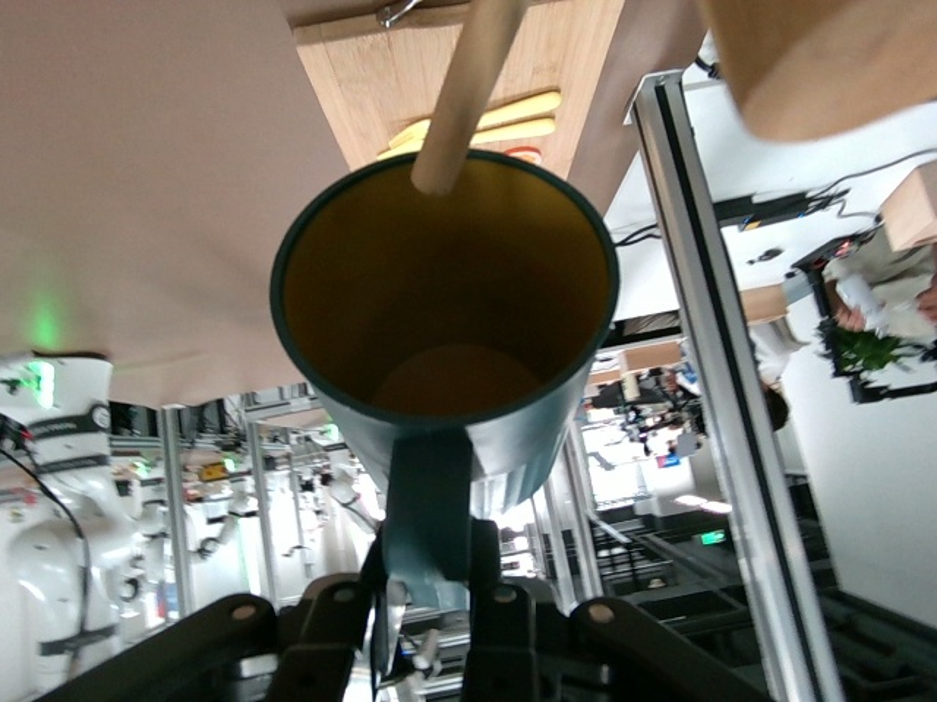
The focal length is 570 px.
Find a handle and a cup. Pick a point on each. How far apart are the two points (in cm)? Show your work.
Handle: pixel (492, 22), depth ≈ 11.1 cm
Cup: pixel (444, 321), depth ≈ 20.6 cm
Offset across the image ≈ 5.5 cm
Depth offset = 20.6 − 11.1 = 9.5 cm
Straight-line distance = √(offset across the image² + depth offset²) = √(5.5² + 9.5²) = 11.0 cm
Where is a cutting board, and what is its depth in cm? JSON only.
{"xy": [375, 76], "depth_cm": 44.0}
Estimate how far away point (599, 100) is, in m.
0.550
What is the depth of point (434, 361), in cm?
21.4
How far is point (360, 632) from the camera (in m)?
0.107
